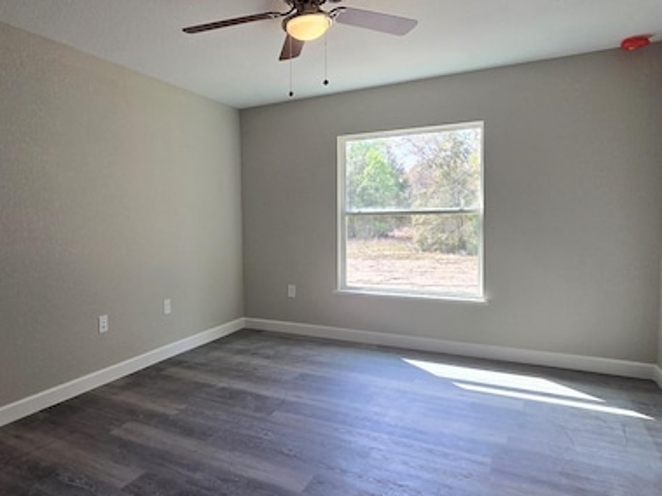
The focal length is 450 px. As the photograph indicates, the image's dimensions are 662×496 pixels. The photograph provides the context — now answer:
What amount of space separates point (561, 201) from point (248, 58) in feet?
8.54

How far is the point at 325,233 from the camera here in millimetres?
4534

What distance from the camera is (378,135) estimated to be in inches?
170

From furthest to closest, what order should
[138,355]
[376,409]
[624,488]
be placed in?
[138,355], [376,409], [624,488]

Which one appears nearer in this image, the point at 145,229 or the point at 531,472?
the point at 531,472

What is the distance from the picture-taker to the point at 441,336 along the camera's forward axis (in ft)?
13.7

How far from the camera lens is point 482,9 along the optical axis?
275cm

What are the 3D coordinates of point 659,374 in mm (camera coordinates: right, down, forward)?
(2204, 873, 3580)

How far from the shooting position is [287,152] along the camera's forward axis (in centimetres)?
460

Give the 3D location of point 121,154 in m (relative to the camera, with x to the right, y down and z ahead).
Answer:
(-1.62, -0.72, 3.24)

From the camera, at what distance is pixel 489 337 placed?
4042mm

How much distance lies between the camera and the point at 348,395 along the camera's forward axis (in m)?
3.12

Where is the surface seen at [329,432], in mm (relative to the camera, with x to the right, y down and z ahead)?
(-38, 1032, 2583)

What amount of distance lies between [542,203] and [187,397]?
3045mm

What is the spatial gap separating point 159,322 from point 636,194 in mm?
3738

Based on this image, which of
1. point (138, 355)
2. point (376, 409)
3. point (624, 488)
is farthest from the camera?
point (138, 355)

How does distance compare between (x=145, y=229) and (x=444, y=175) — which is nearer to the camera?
(x=145, y=229)

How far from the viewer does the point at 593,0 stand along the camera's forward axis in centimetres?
277

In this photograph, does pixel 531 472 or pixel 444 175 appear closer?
pixel 531 472

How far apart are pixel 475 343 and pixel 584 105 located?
6.56 feet

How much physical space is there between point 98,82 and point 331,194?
2308mm

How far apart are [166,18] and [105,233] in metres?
1.56

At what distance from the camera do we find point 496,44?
3.35 m
